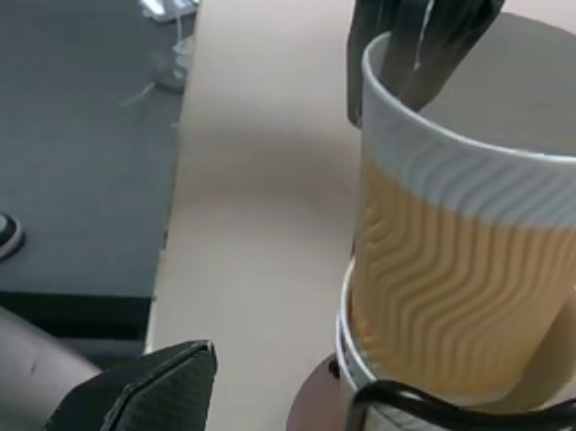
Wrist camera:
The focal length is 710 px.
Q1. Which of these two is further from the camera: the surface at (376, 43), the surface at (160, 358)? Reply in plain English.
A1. For the surface at (376, 43) versus the surface at (160, 358), the deeper object is the surface at (376, 43).

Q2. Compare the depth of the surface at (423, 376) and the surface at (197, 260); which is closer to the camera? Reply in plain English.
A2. Between the surface at (423, 376) and the surface at (197, 260), the one closer to the camera is the surface at (423, 376).

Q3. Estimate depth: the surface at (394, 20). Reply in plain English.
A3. The z-distance from the camera to the surface at (394, 20) is 6.2 inches.

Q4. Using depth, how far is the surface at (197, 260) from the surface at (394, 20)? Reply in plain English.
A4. The segment joining the surface at (197, 260) and the surface at (394, 20) has a length of 7.8 inches.

